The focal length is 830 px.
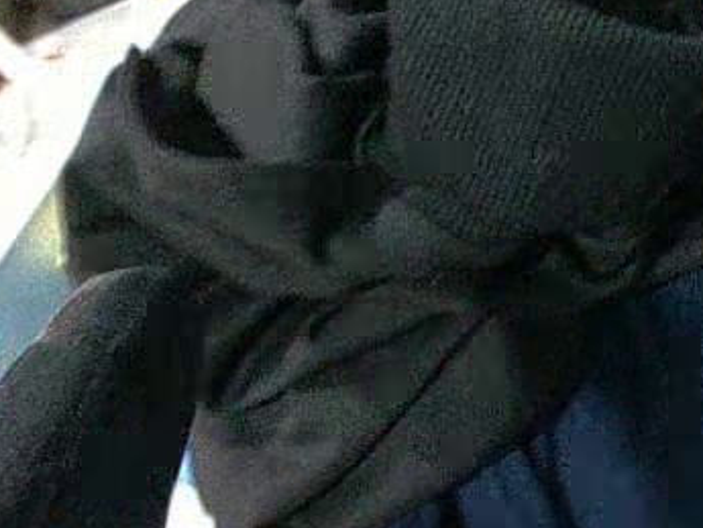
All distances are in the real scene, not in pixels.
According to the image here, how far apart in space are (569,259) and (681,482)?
65 millimetres

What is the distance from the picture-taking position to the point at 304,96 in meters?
0.170

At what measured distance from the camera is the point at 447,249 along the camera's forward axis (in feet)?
0.546

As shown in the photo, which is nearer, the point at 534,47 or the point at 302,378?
the point at 534,47

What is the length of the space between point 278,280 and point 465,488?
2.87 inches

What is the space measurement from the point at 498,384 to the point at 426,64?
0.256 feet

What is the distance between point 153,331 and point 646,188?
0.368 feet

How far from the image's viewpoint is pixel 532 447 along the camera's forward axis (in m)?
0.206

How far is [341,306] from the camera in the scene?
0.652ft

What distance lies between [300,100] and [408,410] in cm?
7.7

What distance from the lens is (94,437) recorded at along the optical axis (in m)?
0.071

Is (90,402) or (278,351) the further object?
(278,351)

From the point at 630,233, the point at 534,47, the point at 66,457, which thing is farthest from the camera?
the point at 630,233

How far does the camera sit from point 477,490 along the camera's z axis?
0.674 ft

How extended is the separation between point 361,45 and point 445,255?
2.10 inches

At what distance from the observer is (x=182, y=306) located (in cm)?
9.7

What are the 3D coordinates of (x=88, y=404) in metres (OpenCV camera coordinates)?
(-0.022, 0.012, 0.071)

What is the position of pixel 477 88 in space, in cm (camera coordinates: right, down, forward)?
(2.3, -3.2, 15.0)

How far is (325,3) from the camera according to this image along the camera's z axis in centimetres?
20.5

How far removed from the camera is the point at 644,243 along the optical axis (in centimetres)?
19.4

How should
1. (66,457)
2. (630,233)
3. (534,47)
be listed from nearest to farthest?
1. (66,457)
2. (534,47)
3. (630,233)

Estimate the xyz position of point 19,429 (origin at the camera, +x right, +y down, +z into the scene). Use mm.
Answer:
(-26, 13, 67)

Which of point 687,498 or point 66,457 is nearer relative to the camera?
point 66,457
